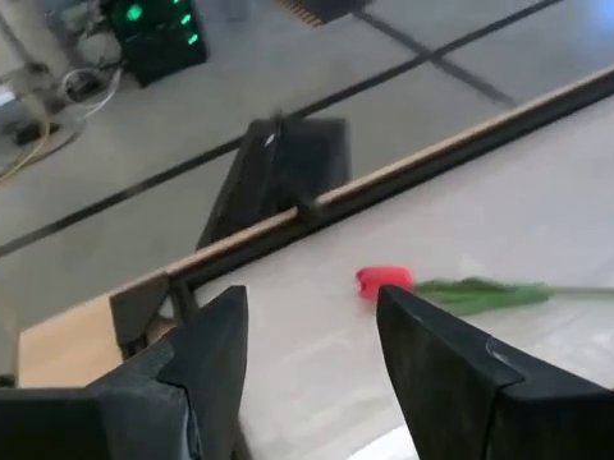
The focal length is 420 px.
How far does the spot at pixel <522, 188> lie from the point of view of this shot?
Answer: 0.43 m
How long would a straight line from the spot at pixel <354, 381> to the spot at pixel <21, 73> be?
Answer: 2.98 m
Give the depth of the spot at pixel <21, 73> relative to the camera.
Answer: 2.43 m
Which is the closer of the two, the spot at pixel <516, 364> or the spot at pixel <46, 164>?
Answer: the spot at pixel <516, 364>
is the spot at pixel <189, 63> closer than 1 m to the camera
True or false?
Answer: false
